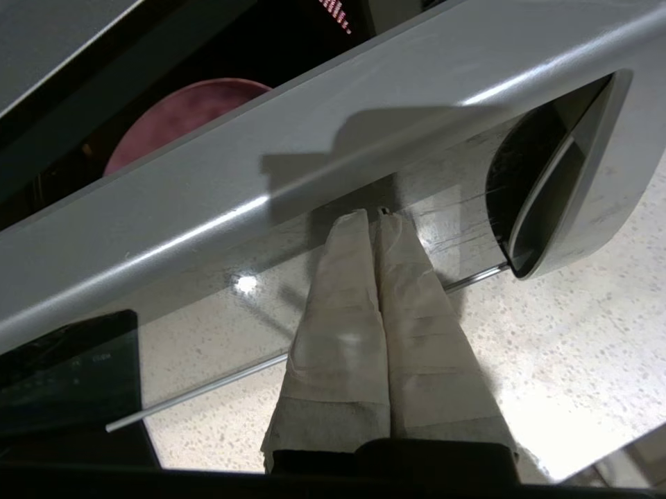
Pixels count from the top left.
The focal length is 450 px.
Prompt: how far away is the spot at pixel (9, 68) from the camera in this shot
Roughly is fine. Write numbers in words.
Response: fourteen centimetres

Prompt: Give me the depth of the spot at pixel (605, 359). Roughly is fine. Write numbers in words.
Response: thirty-two centimetres

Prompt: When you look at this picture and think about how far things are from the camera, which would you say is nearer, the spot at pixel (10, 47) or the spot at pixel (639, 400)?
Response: the spot at pixel (10, 47)

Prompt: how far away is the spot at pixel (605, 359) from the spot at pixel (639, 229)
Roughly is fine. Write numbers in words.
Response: ten centimetres

